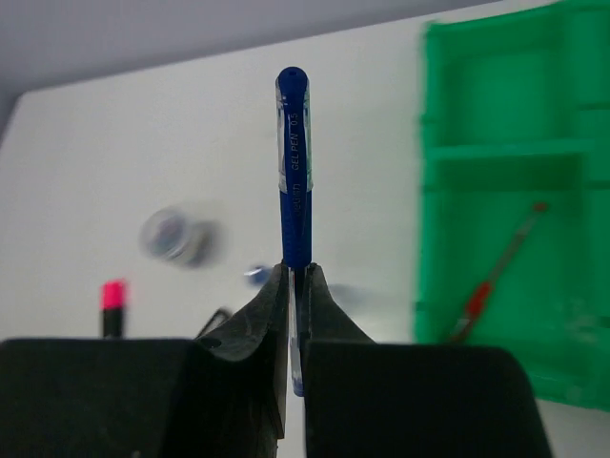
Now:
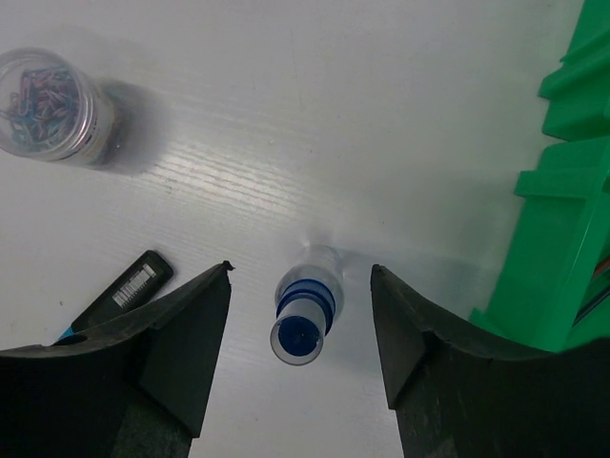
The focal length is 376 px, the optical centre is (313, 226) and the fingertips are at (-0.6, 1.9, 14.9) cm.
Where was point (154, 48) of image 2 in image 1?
[222, 200]
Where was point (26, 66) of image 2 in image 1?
[162, 220]
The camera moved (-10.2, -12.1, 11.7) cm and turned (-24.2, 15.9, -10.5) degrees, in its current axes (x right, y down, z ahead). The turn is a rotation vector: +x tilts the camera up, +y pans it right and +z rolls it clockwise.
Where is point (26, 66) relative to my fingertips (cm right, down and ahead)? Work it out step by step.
In image 1: (162, 220)
Lens distortion: small
Without the rotation = (162, 220) rotated by (24.2, -15.9, 10.5) degrees = (10, -20)
Parallax in y = -20 - 66 = -86 px
Pixels from centre = -20 - 226 = -246 px
Depth = (focal length * move down - pixels from centre * move ahead) / parallax = (376 * (-12.1) - (-246) * 11.7) / (-86) = (-4549.6 - (-2878.2)) / (-86) = -1671.4 / (-86) = 19.4 cm
Right of the camera ~ -15.1 cm
Down from the camera ~ -8.4 cm
Offset = (right, down, depth) - fingertips = (-15.1, -8.4, 19.4) - (-0.6, 1.9, 14.9) = (-14.5, -10.3, 4.5) cm
Between the fingers? no
